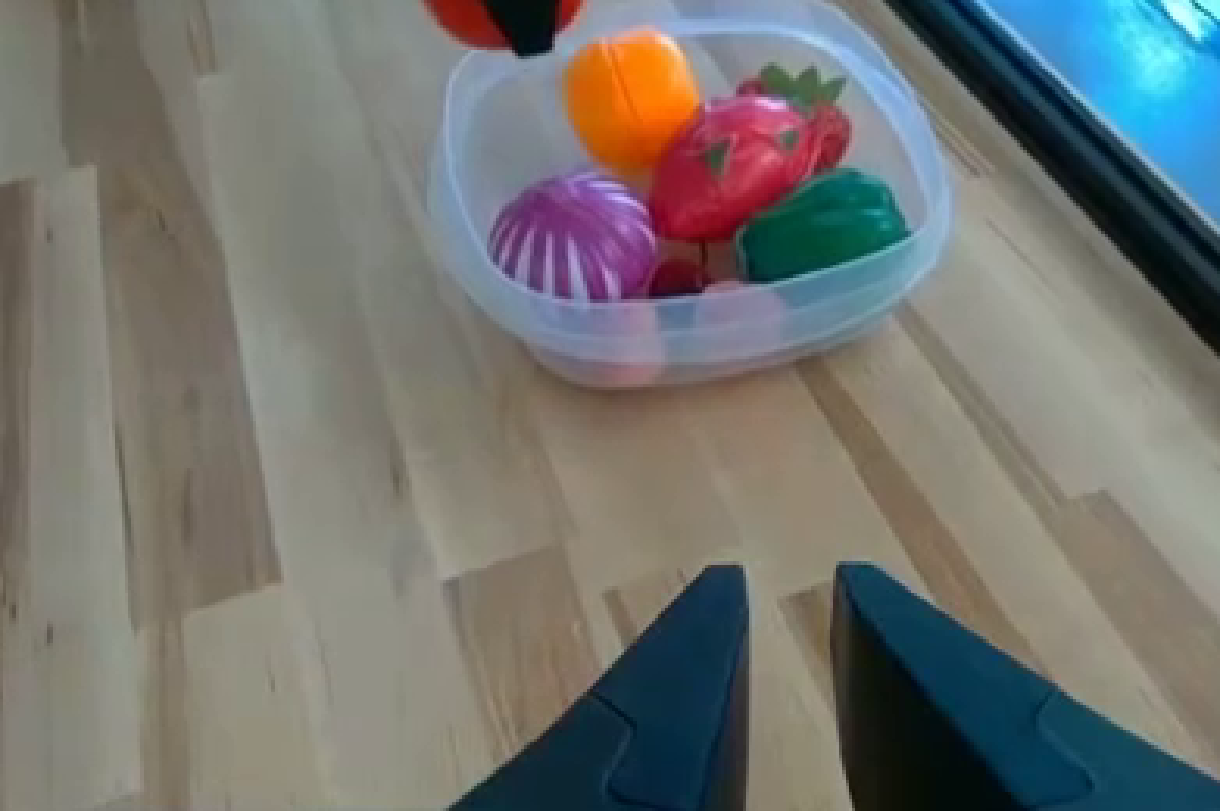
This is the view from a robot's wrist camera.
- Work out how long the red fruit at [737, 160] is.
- 6.3 cm
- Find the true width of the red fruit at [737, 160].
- 4.0 cm
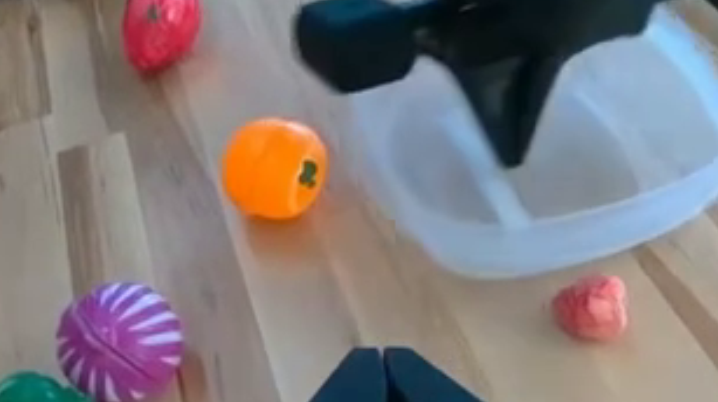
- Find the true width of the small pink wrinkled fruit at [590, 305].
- 3.0 cm
